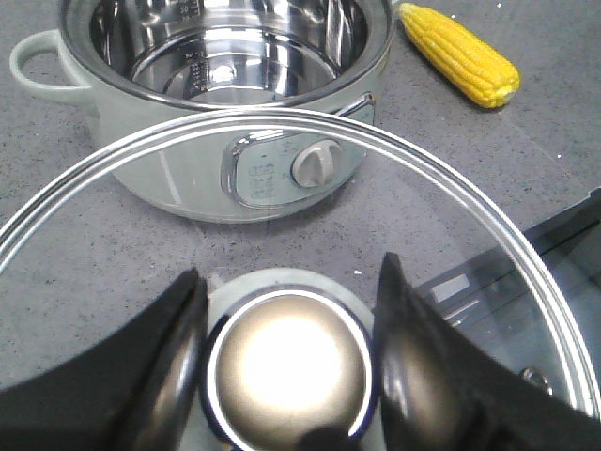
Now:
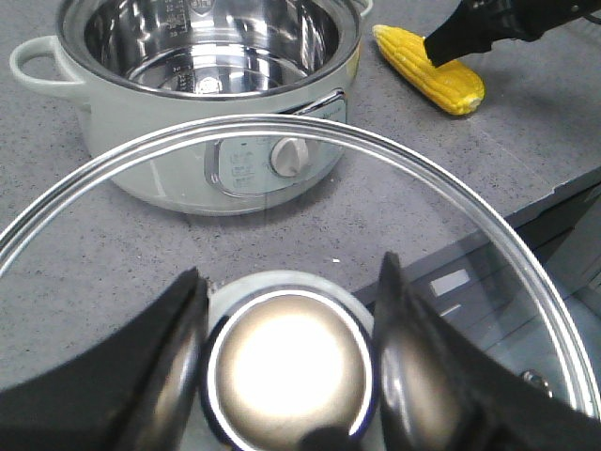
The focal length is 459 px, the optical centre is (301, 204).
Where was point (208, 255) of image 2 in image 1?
[223, 263]
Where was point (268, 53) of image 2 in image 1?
[288, 39]
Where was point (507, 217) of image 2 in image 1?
[539, 224]
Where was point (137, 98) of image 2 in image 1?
[147, 107]
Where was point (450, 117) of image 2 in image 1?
[480, 110]
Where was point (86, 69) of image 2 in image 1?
[93, 74]
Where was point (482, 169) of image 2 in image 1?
[513, 170]
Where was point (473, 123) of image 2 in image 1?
[505, 117]
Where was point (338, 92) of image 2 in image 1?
[367, 96]
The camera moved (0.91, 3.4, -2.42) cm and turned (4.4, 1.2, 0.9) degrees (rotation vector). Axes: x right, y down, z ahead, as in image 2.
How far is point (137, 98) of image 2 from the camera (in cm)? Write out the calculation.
Same point in image 1: (147, 107)
Lens distortion: small
With the camera's turn undone = (147, 107) rotated by (-4.4, -1.2, -0.9) degrees = (137, 145)
Parallax in y = 145 - 98 = 47 px
Pixels from centre = 145 - 204 = -59 px
Depth = (focal length * move down - pixels from centre * move ahead) / parallax = (459 * 3.4 - (-59) * (-2.42)) / 47 = (1560.6 - 142.78) / 47 = 1417.82 / 47 = 30.2 cm
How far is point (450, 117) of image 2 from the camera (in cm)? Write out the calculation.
Same point in image 1: (480, 110)
Lens distortion: small
With the camera's turn undone = (480, 110) rotated by (-4.4, -1.2, -0.9) degrees = (466, 144)
Parallax in y = 144 - 117 = 27 px
Pixels from centre = 144 - 204 = -60 px
Depth = (focal length * move down - pixels from centre * move ahead) / parallax = (459 * 3.4 - (-60) * (-2.42)) / 27 = (1560.6 - 145.2) / 27 = 1415.4 / 27 = 52.4 cm
